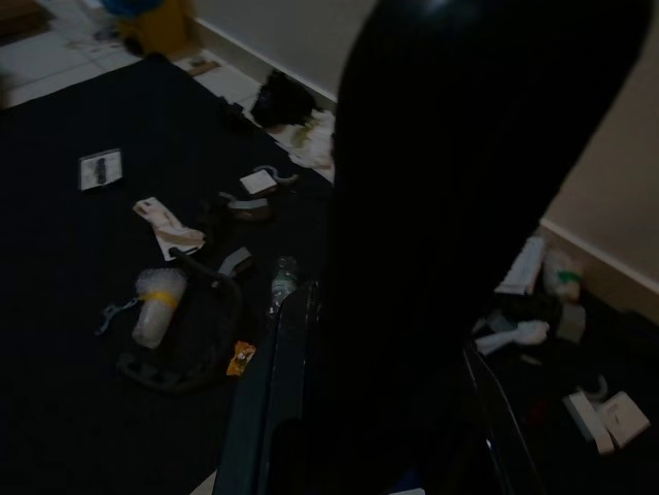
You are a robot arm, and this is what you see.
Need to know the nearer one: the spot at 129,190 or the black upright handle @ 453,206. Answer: the black upright handle @ 453,206
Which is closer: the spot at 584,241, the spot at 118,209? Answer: the spot at 584,241
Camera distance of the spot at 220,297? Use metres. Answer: 0.872 metres
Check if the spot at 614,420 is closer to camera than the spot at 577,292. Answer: yes
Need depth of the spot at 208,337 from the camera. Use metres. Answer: 0.825 metres
